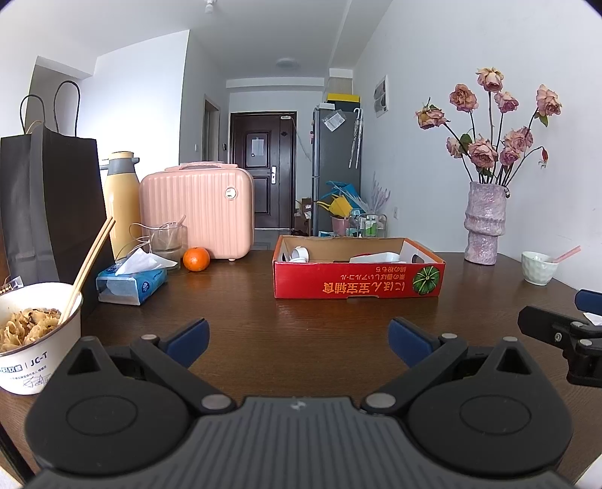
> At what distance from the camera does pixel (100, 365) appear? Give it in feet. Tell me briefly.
Looks like 0.2 feet.
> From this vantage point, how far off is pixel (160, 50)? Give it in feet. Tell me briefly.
The depth is 7.4 feet.
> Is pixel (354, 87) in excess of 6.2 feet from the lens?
Yes.
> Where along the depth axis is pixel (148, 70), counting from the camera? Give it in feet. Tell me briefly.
Looks like 7.6 feet.
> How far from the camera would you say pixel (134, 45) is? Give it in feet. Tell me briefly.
Its depth is about 7.2 feet.
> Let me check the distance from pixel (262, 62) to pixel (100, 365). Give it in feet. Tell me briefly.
About 14.3 feet apart.
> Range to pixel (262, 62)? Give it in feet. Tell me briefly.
Estimated at 11.2 feet.
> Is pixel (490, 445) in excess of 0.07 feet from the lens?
Yes.
